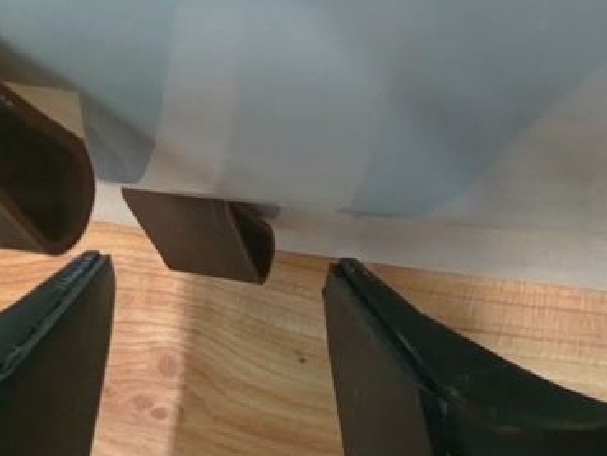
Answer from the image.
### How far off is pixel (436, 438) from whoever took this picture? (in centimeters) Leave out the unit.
7.3

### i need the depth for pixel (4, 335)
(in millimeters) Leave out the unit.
94

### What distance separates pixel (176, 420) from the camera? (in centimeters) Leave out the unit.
17.3

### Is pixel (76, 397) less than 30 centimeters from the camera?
yes

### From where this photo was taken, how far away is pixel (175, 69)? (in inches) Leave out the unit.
2.4

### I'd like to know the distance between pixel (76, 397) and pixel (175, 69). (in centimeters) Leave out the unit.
7.1

